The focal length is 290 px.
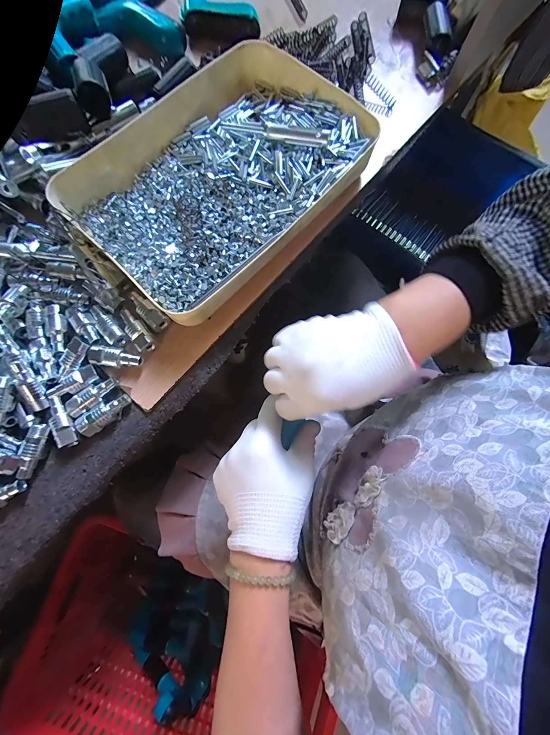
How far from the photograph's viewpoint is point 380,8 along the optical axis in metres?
0.44

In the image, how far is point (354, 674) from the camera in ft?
0.56

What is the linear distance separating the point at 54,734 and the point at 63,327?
72.3 centimetres

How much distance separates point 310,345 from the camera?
21.8cm

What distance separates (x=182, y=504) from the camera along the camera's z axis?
0.42 meters

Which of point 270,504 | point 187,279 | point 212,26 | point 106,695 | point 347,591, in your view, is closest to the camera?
point 347,591

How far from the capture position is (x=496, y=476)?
167mm

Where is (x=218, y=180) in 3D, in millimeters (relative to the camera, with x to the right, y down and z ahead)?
(-67, -219, 340)

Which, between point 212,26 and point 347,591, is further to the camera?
point 212,26

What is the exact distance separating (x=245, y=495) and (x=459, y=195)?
80.1 cm

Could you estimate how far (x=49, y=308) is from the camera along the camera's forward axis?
1.023ft

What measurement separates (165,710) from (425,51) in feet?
3.72

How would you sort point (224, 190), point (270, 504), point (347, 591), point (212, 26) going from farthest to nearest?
point (212, 26), point (224, 190), point (270, 504), point (347, 591)

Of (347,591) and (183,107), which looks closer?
(347,591)

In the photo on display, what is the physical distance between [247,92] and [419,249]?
42.3 centimetres

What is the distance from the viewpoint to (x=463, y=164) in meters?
0.61

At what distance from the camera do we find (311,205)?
31.5 centimetres

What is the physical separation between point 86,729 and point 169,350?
0.74 m

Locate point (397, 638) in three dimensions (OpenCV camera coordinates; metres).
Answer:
(0.067, 0.149, 0.159)

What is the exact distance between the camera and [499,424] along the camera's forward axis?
0.629 feet

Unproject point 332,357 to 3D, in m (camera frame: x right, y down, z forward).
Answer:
(0.041, -0.007, 0.208)

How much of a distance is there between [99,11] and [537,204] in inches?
23.80

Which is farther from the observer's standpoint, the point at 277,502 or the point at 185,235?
the point at 185,235
